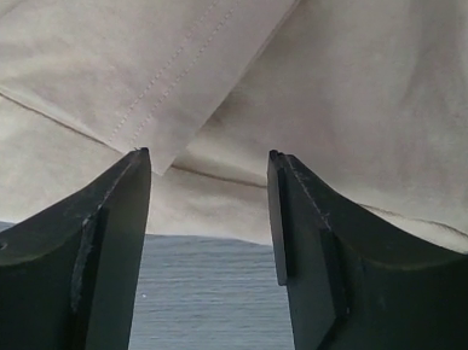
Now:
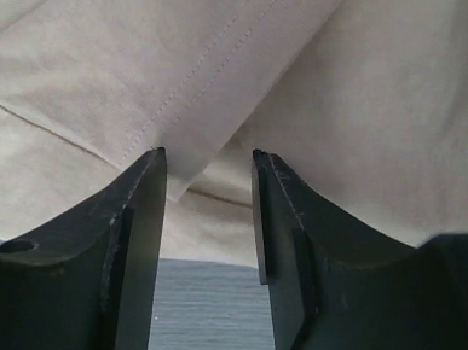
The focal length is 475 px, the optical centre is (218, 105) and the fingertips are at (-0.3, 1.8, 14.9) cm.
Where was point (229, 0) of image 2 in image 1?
out of view
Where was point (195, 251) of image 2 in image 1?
[180, 225]
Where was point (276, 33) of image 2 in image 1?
[252, 15]
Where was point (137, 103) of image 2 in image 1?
[125, 83]
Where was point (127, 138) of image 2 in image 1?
[116, 115]
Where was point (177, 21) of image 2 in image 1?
[162, 6]
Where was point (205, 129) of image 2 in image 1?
[189, 107]
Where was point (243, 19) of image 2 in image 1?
[223, 4]
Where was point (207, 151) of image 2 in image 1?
[190, 128]
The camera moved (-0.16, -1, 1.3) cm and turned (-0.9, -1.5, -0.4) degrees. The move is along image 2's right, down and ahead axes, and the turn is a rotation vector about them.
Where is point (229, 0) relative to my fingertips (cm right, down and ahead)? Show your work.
In image 1: out of view, so can't triangulate
Depth by eye ≈ 13.7 cm
Right of the camera = (x - centre x) * depth / focal length = (229 - 218) * 13.7 / 475 = 0.3 cm
Down from the camera = (y - centre y) * depth / focal length = (0 - 105) * 13.7 / 475 = -3.0 cm
From the fingertips = (right, down, depth) - fingertips = (0.3, -3.0, 13.7) - (-0.3, 1.8, 14.9) = (0.6, -4.8, -1.2) cm
If I closed now, would that point be between the fingertips? no
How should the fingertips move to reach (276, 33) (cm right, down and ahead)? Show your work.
In image 1: (252, 15)
Lens distortion: small
With the camera's turn undone = (252, 15) rotated by (0.9, 1.5, 0.4) degrees = (265, 7)
Disparity in y = 7 - 33 = -26 px
Pixels from centre = 7 - 105 = -98 px
Depth = (focal length * move down - pixels from centre * move ahead) / disparity = (475 * (-1) - (-98) * 1.3) / (-26) = (-475 - (-127.4)) / (-26) = -347.6 / (-26) = 13.4 cm
Right of the camera = (x - centre x) * depth / focal length = (276 - 218) * 13.4 / 475 = 1.6 cm
Down from the camera = (y - centre y) * depth / focal length = (33 - 105) * 13.4 / 475 = -2.0 cm
From the fingertips = (right, down, depth) - fingertips = (1.6, -2.0, 13.4) - (-0.3, 1.8, 14.9) = (1.9, -3.8, -1.5) cm
If I closed now, would that point be between the fingertips? no
